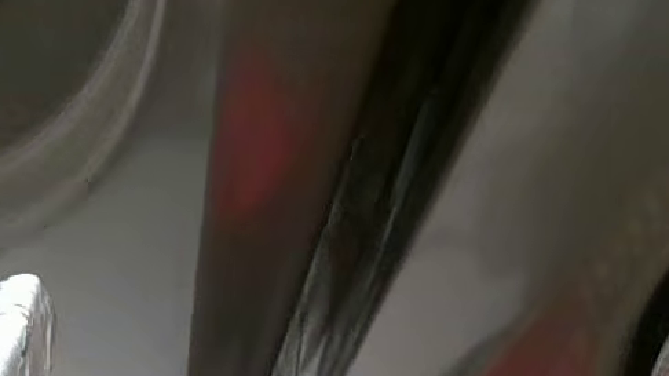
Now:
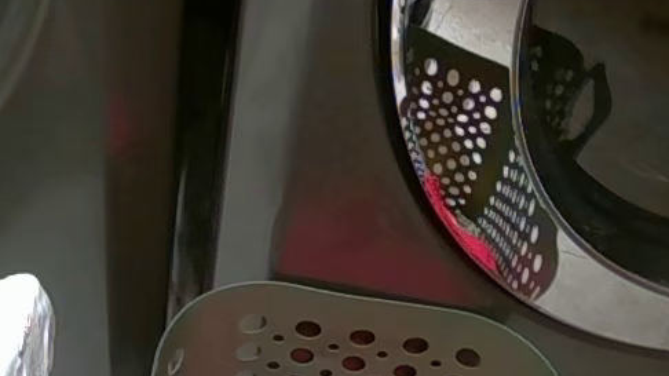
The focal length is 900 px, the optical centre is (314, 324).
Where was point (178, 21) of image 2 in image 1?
[339, 149]
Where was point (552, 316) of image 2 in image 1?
out of view
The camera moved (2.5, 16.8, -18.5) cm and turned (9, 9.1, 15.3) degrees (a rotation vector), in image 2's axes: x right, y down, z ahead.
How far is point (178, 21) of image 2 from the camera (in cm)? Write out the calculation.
Match in image 1: (339, 149)
Lens distortion: small
Corrected for the turn = (339, 149) rotated by (-9, -9.1, -15.3) degrees = (169, 309)
Disparity in y = 309 − 21 = 288 px
Pixels from centre = 309 − 324 = -15 px
Depth = (focal length × move down − pixels from centre × move ahead) / disparity = (900 × 16.8 − (-15) × (-18.5)) / 288 = (15120 − 277.5) / 288 = 14842.5 / 288 = 51.5 cm
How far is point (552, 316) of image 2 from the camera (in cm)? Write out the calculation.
Match in image 1: out of view, so can't triangulate
Estimated depth ≈ 61.0 cm
